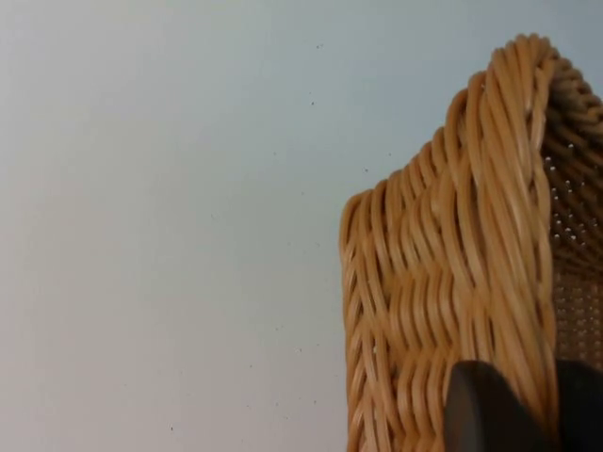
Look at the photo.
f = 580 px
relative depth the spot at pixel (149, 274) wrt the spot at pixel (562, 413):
159 mm.
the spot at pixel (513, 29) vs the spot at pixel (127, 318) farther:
The spot at pixel (513, 29).
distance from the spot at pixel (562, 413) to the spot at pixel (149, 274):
202 mm.
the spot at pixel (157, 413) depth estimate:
257 mm.
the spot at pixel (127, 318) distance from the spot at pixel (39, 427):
55 mm.
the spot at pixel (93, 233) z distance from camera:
267 mm.
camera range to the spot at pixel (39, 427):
234 mm.
